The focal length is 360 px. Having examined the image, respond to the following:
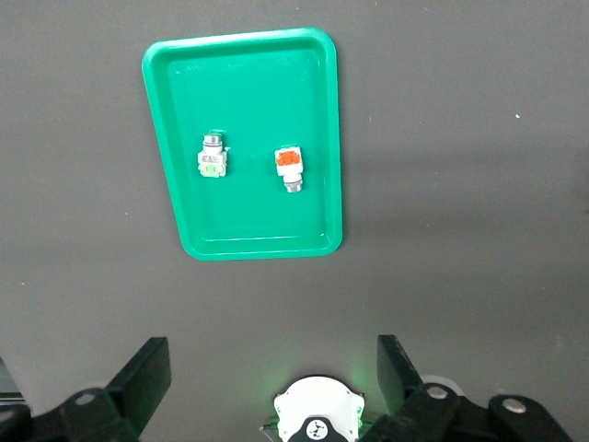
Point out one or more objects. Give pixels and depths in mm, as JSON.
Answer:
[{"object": "tray", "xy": [249, 83], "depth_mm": 507}]

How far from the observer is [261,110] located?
522 millimetres

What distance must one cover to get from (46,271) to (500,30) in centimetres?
83.4

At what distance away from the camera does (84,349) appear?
73.6 centimetres

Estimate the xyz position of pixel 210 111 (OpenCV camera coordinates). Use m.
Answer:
(-0.129, -0.167, 0.527)

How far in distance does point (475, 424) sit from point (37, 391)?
99.6 centimetres

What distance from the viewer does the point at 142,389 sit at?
0.406 feet

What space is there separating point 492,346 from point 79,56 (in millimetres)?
847

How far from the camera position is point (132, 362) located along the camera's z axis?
0.415 feet

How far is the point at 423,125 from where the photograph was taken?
0.517 m

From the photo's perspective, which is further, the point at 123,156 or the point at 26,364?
the point at 26,364

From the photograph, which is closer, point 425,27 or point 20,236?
point 425,27

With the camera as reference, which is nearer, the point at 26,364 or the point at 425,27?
the point at 425,27

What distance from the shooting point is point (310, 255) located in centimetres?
58.8

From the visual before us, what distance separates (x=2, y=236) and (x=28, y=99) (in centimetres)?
26.2

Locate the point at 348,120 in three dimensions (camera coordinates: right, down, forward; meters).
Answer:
(0.075, -0.153, 0.521)

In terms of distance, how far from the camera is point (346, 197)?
1.869 feet

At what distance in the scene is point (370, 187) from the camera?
56.0 centimetres
